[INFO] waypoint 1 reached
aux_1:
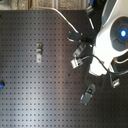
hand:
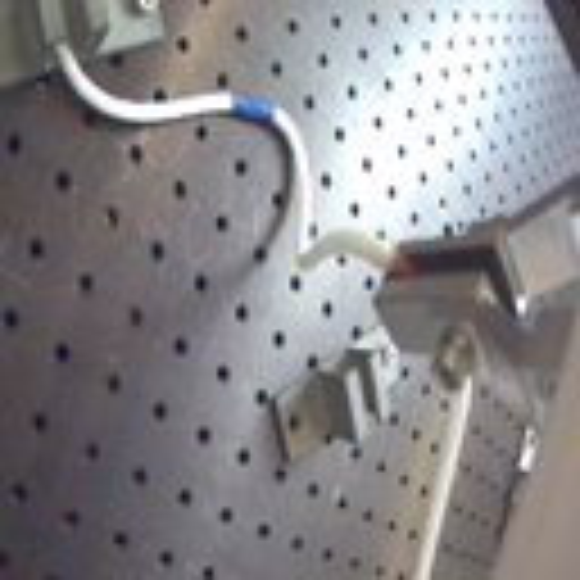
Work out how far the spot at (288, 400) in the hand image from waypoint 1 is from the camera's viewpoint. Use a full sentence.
The camera is 25.3 cm from the spot at (288, 400) in the hand image from waypoint 1.

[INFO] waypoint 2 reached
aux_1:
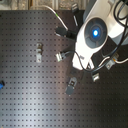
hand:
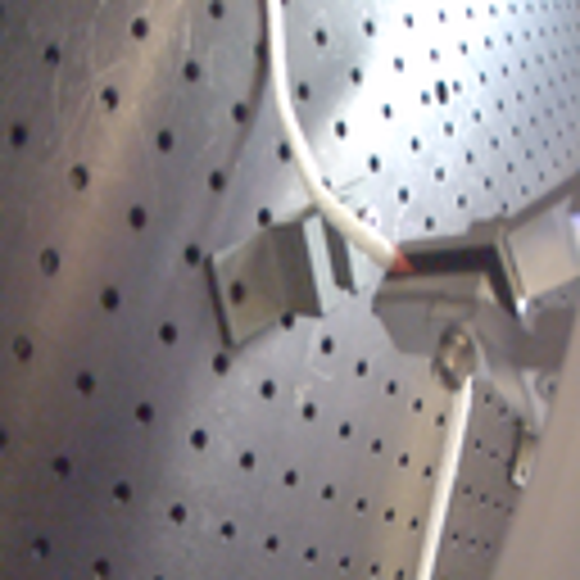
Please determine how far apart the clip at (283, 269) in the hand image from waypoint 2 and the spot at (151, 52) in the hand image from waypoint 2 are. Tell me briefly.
Just about 8.7 cm.

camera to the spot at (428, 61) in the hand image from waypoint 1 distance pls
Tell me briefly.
It's 33.1 cm away.

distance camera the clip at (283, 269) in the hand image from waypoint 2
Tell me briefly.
20.4 cm from the camera.

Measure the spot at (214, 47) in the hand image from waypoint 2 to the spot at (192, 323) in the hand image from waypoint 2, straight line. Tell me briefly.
I get 8.6 cm.

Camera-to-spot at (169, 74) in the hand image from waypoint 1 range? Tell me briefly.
I'd estimate 21.6 cm.

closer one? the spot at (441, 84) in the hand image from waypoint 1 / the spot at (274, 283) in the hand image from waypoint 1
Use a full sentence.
The spot at (274, 283) in the hand image from waypoint 1 is closer.

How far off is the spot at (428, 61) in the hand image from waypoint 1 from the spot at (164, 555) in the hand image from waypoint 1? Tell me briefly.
Close to 30.4 cm.

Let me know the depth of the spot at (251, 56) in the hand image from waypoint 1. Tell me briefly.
Close to 24.3 cm.

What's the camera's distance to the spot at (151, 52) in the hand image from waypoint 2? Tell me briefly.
Looks like 17.1 cm.

